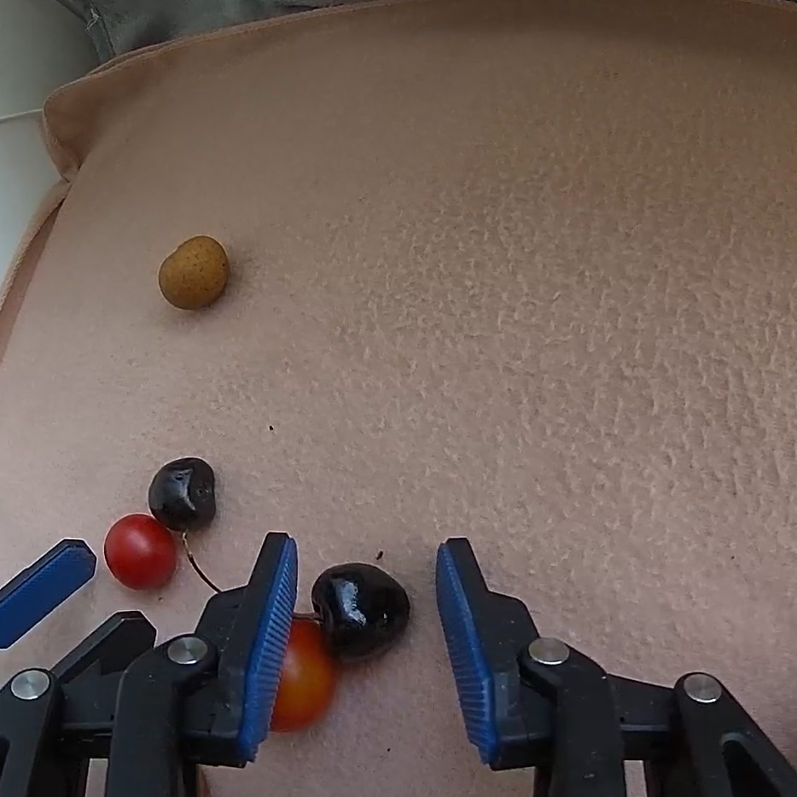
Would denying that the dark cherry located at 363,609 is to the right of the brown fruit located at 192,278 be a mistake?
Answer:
yes
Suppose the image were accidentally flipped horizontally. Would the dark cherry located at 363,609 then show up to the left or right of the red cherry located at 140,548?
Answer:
left
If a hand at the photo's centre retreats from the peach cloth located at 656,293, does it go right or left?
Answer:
left
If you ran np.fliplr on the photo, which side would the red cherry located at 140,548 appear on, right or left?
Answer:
right
